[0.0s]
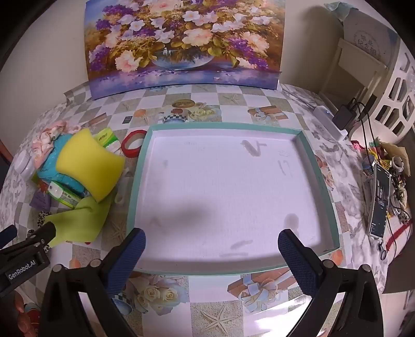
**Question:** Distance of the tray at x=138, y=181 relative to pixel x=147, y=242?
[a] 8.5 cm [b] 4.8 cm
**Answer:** a

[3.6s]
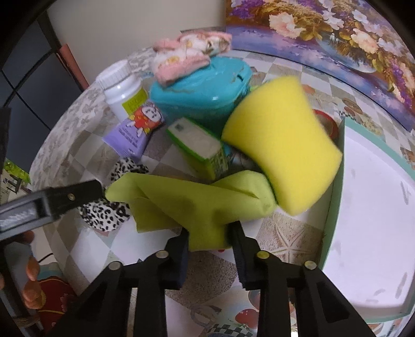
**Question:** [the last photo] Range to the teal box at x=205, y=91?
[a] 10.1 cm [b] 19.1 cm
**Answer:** a

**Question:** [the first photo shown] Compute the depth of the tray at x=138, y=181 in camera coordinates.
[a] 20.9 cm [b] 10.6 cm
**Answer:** a

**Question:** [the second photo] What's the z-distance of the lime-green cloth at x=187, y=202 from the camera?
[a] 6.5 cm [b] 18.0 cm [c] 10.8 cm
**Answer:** c

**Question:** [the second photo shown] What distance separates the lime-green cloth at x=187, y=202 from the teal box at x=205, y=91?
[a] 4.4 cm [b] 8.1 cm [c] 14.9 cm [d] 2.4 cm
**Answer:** b

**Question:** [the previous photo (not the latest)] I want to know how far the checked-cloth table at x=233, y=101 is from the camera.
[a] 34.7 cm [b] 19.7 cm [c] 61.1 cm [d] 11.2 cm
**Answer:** a

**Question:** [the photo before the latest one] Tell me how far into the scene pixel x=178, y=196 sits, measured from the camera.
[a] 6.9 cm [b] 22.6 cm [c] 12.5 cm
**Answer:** b

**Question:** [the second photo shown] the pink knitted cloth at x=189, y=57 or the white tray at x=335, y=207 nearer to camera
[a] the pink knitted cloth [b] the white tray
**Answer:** a

